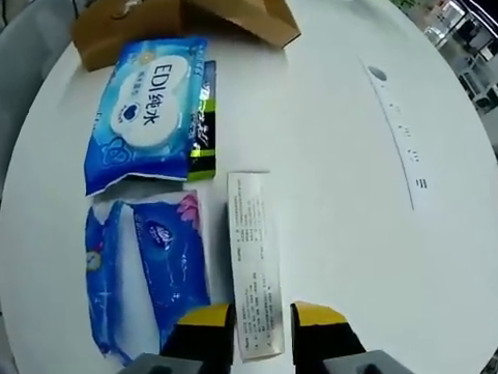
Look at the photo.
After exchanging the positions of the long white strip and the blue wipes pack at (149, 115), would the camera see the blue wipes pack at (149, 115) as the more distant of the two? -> yes
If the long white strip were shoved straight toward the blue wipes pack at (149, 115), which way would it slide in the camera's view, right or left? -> left
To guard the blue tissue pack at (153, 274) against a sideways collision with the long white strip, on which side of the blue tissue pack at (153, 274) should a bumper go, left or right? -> right
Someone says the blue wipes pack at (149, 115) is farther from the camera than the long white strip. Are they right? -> no
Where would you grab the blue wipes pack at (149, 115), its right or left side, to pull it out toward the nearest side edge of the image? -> left
